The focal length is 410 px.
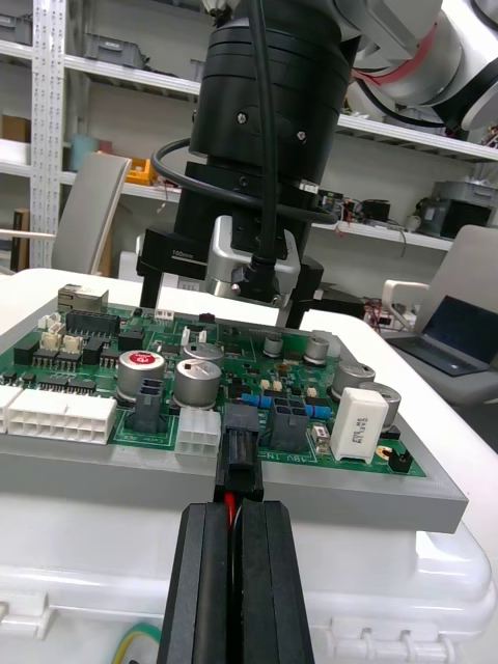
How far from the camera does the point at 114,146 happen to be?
2725mm

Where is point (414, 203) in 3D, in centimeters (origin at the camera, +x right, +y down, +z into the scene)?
(127.5, -95.9, 305.7)

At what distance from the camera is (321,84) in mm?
223

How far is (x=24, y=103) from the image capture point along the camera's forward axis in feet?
8.31

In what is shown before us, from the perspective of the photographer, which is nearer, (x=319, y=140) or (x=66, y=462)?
(x=66, y=462)

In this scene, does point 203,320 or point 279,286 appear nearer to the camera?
point 279,286

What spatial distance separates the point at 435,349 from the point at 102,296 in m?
1.68

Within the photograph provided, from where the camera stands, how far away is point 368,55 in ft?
0.93

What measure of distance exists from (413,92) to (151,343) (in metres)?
0.32

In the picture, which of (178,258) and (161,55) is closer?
(178,258)

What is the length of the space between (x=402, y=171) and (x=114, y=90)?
2061 millimetres

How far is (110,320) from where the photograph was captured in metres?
0.22

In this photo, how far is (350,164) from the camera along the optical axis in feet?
9.59

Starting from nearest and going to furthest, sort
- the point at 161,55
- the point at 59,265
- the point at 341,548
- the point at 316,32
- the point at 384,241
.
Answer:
the point at 341,548 → the point at 316,32 → the point at 59,265 → the point at 161,55 → the point at 384,241

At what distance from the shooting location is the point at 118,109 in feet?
8.67

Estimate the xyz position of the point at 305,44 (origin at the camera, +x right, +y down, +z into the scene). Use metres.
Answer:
(0.032, -0.152, 0.213)

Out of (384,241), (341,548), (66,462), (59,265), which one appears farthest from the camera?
(384,241)

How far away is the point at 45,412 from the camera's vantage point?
0.427 feet

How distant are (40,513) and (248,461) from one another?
0.259 feet

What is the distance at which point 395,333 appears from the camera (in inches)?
70.91

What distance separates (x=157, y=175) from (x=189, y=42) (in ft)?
2.86

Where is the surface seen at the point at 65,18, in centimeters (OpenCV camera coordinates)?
(-92.6, -161.4, 207.5)

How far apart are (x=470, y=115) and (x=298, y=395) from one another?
1.124 feet
